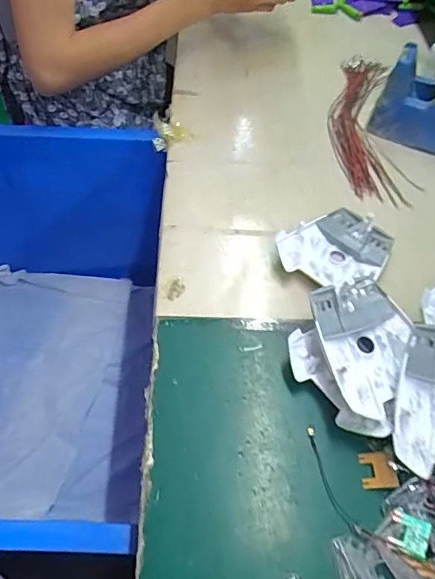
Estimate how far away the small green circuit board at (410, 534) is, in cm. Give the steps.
Edge pixels: (390, 516), (432, 532)
Real span ≈ 3.1 cm
Span in the image = sqrt((432 - 390)^2 + (532 - 516)^2) = 45 px
Focal length ≈ 470 px
Depth = focal length * real span / span in the image = 470 * 3.1 / 45 = 32.4 cm
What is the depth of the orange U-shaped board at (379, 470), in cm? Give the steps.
Edge pixels: (361, 480), (399, 480)
Real span ≈ 2.9 cm
Span in the image = 399 - 361 = 38 px
Depth = focal length * real span / span in the image = 470 * 2.9 / 38 = 35.9 cm
